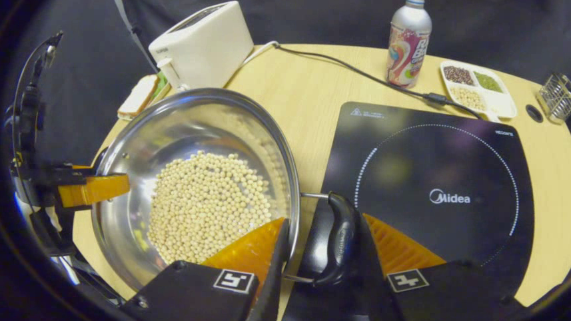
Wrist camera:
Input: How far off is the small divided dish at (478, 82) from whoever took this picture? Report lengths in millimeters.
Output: 281 mm from the camera.
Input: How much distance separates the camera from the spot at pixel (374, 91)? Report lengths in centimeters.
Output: 34.9 cm.
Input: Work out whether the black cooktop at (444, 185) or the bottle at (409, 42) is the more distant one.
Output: Probably the bottle.
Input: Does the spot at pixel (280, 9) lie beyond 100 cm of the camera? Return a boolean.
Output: false
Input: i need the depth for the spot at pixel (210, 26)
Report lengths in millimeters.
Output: Approximately 321 mm.
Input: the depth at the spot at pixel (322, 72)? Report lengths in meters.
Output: I'd say 0.406 m.
